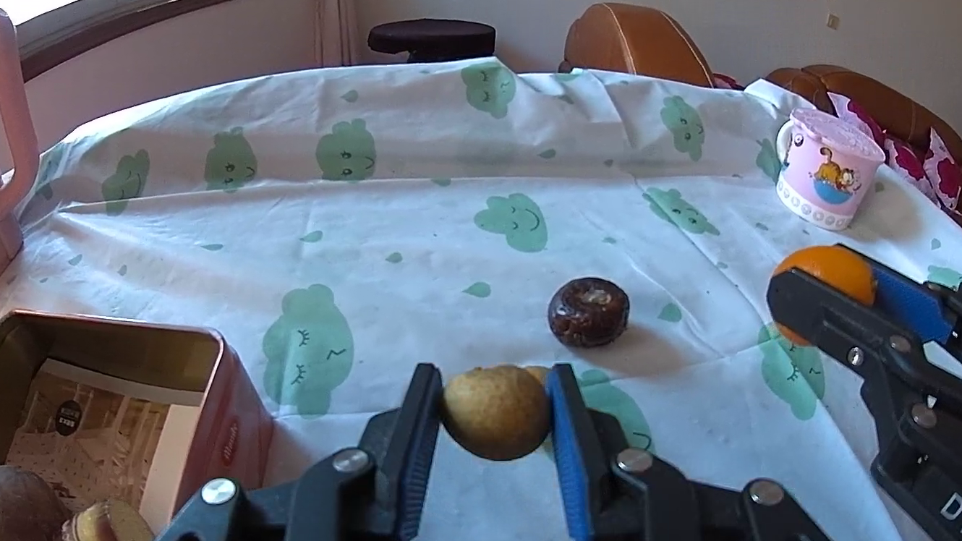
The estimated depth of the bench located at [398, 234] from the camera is 25cm.
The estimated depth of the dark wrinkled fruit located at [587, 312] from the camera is 19cm.
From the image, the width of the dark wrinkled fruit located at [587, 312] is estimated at 4cm.
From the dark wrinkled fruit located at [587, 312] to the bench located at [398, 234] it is 12cm.
